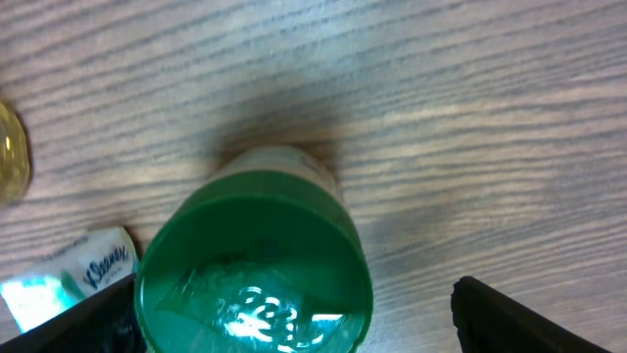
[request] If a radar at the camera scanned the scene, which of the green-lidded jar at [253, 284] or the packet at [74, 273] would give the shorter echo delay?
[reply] The green-lidded jar
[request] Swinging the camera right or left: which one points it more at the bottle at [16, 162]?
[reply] Left
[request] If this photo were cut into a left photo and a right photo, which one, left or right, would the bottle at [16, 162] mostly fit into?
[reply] Left
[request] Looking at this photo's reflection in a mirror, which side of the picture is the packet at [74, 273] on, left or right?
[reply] Right
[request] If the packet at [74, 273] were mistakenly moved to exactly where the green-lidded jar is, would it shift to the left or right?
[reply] Right
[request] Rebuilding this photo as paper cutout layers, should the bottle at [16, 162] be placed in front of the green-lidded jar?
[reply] No
